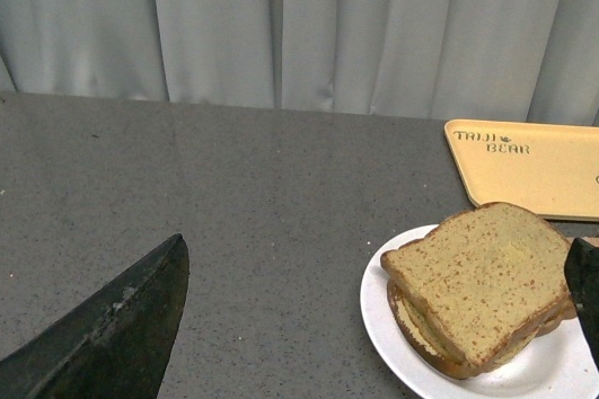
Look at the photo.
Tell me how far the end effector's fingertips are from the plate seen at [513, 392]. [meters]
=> 0.305
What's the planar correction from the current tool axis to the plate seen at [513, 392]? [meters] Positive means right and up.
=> 0.126, -0.247
